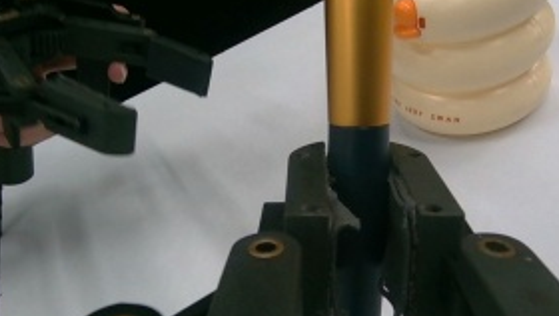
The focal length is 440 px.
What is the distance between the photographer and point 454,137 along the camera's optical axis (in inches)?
10.66

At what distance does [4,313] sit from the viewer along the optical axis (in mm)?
282

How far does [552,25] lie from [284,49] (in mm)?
261

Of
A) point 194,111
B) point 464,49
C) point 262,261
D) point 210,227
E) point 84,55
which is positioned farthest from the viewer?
point 194,111

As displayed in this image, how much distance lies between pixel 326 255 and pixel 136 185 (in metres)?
0.298

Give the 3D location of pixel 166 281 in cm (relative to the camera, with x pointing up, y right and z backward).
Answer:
(-7.2, -6.5, -25.9)

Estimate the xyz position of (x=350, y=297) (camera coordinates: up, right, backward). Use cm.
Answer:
(-2.8, 1.4, -8.5)

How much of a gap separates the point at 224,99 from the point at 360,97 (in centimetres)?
34.2

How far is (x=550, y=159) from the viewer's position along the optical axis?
0.231m

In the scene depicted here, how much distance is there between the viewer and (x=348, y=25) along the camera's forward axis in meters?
0.070

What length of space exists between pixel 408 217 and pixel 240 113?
0.313 metres

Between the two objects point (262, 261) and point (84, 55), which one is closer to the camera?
point (262, 261)

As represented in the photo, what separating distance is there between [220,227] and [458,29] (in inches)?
7.09

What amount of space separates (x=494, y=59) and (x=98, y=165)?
31.7 centimetres

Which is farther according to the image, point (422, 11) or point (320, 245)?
point (422, 11)

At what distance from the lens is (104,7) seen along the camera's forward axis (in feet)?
0.877

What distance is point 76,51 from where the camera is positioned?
248mm

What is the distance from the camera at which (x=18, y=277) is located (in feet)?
1.001

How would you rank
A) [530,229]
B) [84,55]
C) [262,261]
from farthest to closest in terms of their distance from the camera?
[84,55], [530,229], [262,261]

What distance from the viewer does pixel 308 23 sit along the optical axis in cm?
47.8

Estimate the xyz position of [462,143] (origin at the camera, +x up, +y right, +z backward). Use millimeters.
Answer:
(9, 115, -264)

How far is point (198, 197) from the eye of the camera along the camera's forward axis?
0.309 meters

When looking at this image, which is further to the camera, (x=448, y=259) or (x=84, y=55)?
(x=84, y=55)
